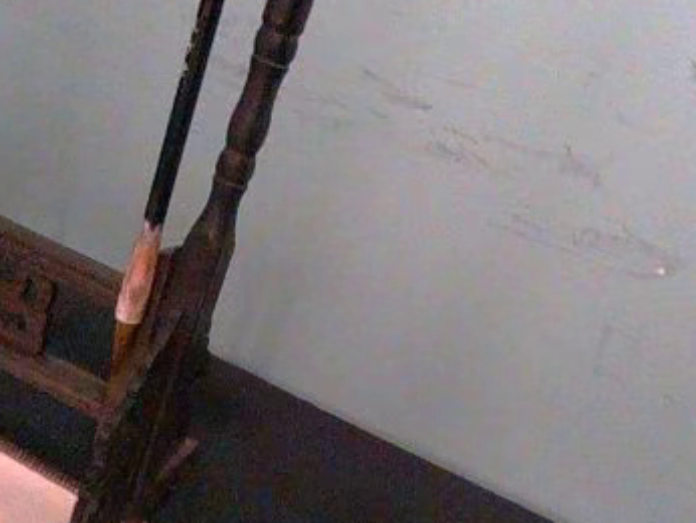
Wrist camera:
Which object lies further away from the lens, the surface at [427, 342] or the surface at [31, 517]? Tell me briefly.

the surface at [427, 342]

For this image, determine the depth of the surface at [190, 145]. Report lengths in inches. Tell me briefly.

Somewhere near 18in.

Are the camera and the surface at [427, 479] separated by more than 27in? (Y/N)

N

